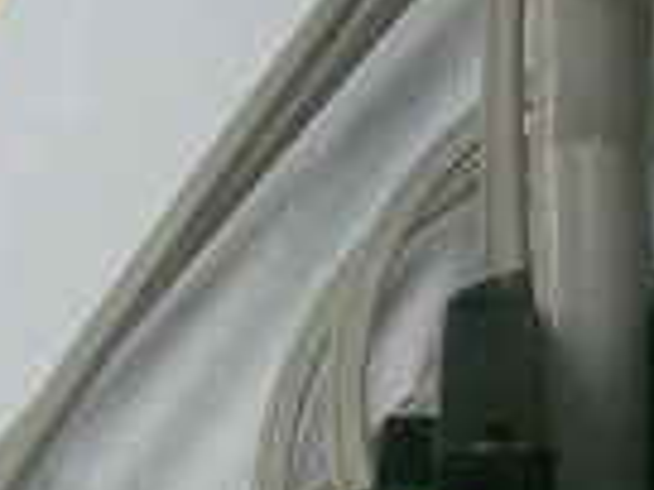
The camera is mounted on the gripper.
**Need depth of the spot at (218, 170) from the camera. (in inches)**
Maybe 10.5 in.

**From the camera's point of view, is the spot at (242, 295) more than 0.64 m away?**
no

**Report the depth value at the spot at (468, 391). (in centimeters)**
I'd estimate 8.4 cm.

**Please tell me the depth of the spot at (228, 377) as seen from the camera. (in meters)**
The spot at (228, 377) sits about 0.270 m away.

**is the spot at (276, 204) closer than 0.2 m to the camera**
no

